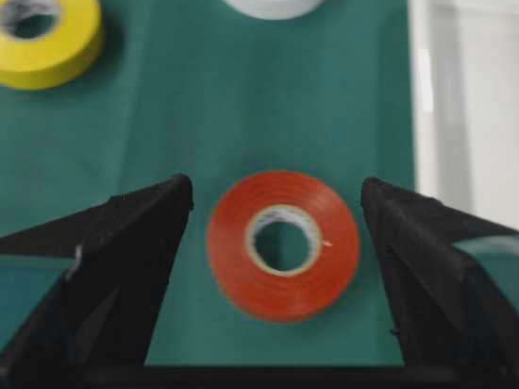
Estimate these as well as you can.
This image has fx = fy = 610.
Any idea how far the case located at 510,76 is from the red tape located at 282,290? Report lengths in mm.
Best guess: 198 mm.

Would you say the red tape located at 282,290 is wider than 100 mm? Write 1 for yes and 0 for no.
0

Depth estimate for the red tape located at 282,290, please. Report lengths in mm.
That's 290 mm.

